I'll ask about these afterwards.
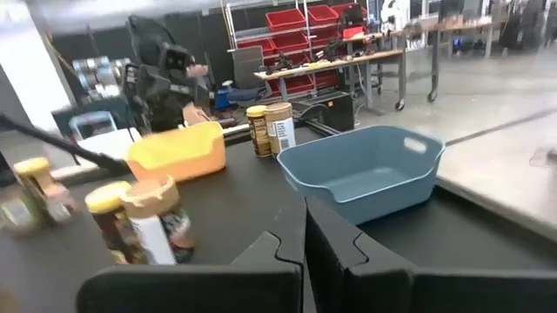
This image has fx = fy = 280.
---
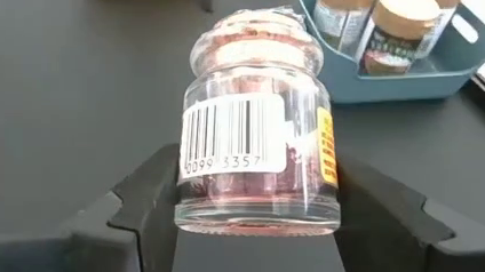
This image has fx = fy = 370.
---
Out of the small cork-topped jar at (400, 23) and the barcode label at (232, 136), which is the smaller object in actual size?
the barcode label

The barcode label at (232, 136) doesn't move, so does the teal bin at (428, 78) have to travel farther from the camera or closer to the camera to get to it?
closer

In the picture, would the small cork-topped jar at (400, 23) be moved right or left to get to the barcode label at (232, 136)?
left

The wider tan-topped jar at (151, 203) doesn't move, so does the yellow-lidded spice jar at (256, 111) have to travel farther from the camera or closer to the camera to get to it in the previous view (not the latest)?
closer

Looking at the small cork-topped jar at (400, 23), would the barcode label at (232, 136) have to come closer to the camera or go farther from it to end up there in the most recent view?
farther

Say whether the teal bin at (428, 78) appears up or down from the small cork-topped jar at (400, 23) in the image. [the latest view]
down

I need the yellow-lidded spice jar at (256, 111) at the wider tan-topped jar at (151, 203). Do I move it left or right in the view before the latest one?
left

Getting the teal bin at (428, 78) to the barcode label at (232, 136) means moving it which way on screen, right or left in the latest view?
left

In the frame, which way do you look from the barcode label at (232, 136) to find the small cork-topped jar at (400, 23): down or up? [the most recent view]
up

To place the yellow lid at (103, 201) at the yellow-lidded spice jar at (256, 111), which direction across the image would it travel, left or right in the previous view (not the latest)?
right

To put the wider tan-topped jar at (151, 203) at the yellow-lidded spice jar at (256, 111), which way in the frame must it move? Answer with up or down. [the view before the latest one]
up

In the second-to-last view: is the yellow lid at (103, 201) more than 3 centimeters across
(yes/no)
yes

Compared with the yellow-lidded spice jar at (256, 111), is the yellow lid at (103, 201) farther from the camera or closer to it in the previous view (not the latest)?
closer

